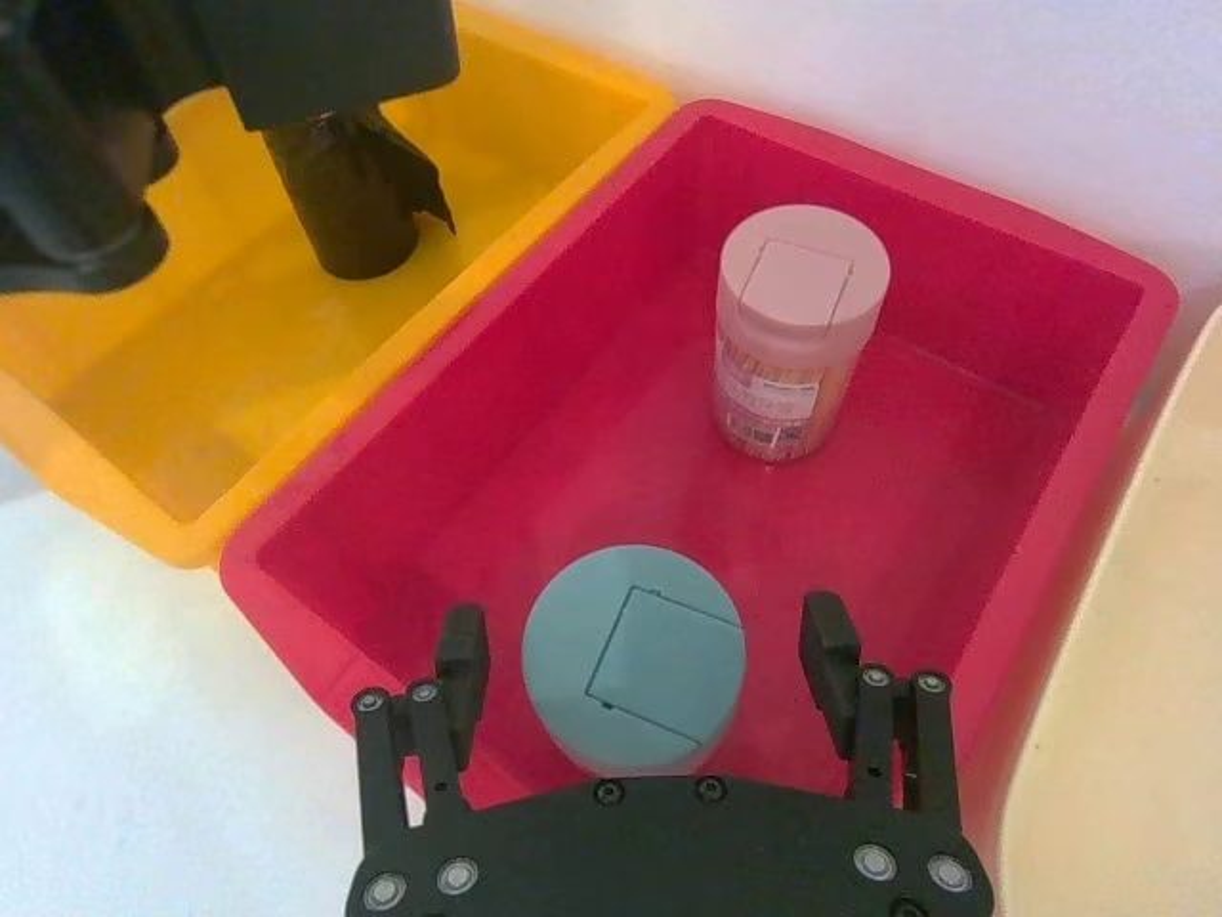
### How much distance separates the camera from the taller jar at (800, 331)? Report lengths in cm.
21.1 cm

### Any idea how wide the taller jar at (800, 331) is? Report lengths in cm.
4.7 cm

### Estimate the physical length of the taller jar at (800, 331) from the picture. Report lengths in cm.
8.7 cm

